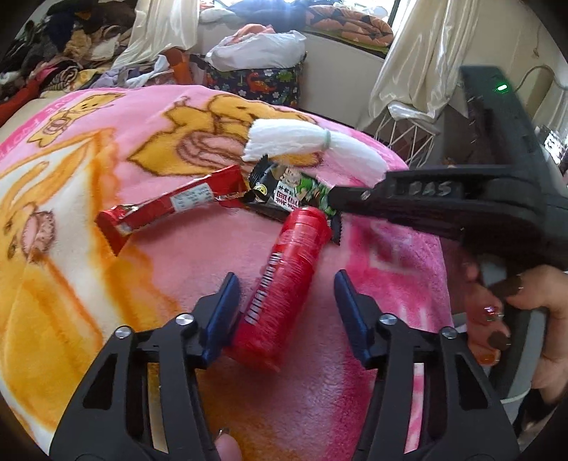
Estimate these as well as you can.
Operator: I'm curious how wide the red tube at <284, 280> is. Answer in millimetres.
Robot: 26
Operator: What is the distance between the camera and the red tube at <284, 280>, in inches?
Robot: 3.9
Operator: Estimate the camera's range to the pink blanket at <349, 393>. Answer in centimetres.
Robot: 8.5
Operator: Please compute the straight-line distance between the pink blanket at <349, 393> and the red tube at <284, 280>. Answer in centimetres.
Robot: 7.2
